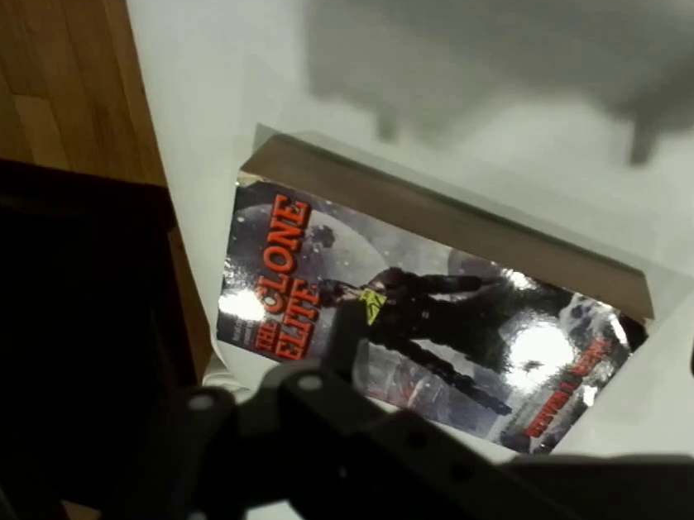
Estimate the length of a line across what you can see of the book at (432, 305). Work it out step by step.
True size ≈ 16.8 cm
Edge pixels: (231, 229), (614, 374)
Size in pixels = √((614 − 231)² + (374 − 229)²) = 410 px
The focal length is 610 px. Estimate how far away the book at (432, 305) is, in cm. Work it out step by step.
Depth = focal length × true size / size in pixels = 610 × 16.8 / 410 = 25.0 cm
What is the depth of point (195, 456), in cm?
9.4
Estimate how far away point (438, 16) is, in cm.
22.4
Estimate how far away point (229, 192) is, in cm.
28.6
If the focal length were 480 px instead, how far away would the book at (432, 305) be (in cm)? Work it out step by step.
Depth = focal length × true size / size in pixels = 480 × 16.8 / 410 = 19.7 cm
